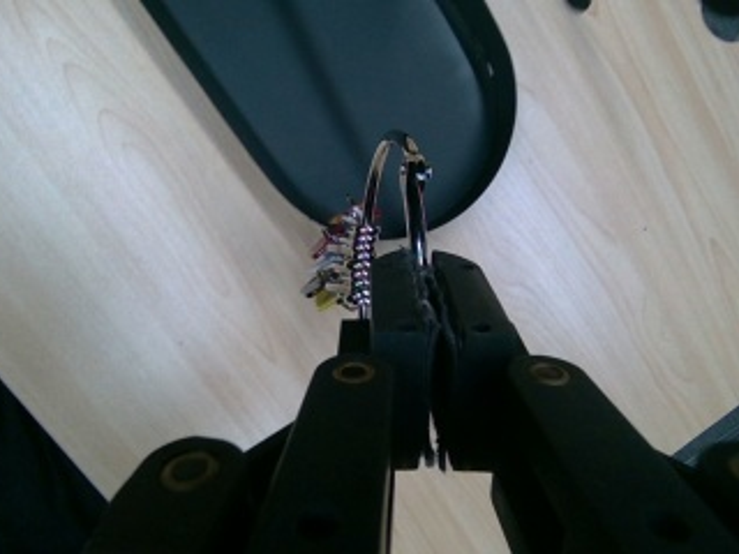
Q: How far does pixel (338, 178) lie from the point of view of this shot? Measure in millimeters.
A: 307 millimetres
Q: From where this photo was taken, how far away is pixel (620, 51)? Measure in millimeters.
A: 322 millimetres
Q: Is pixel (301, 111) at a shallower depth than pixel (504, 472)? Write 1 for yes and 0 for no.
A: 0
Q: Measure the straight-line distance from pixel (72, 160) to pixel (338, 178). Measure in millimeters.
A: 152 millimetres
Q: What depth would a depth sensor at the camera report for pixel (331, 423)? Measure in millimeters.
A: 63 millimetres
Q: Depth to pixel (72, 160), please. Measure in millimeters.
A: 289 millimetres
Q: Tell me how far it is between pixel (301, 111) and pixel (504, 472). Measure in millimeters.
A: 263 millimetres
